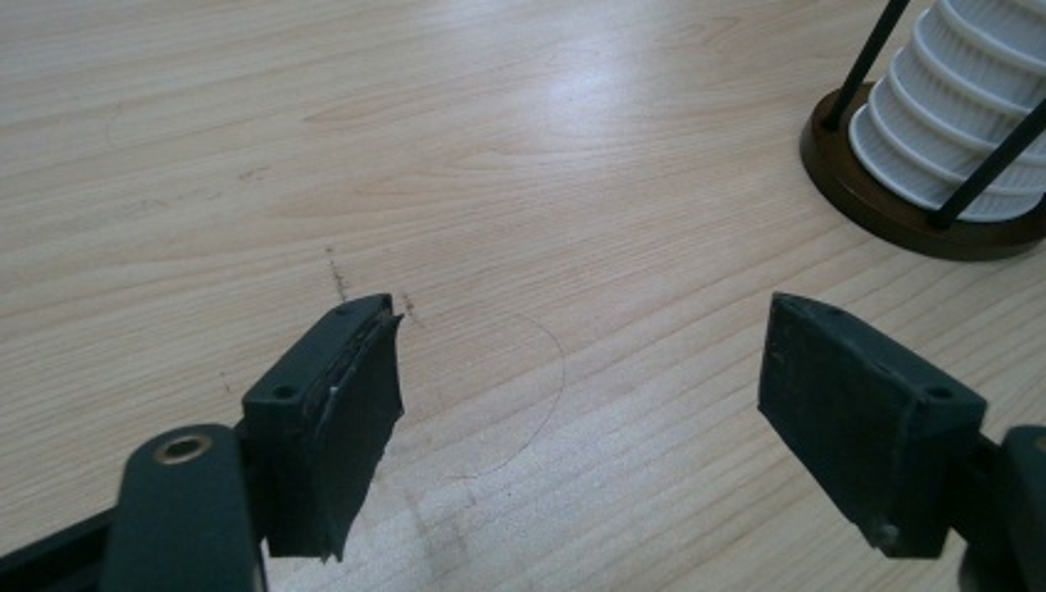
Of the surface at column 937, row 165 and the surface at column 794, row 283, the surface at column 937, row 165 is higher.
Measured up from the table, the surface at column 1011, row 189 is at 0.029 m.
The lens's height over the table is 0.161 m.
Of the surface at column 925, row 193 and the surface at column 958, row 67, the surface at column 925, row 193 is lower.
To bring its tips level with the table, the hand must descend 0.064 m.
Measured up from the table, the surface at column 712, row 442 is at 0.000 m.
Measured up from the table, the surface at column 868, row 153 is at 0.017 m.
